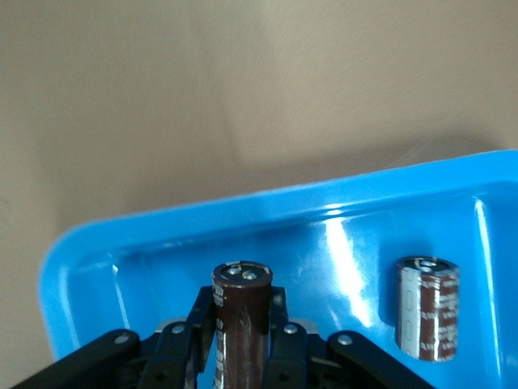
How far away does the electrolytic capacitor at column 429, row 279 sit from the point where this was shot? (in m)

0.151

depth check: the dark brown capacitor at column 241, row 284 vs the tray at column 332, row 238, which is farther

tray

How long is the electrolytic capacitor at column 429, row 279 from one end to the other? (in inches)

2.0

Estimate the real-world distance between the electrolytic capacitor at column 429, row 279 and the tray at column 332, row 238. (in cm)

5.1

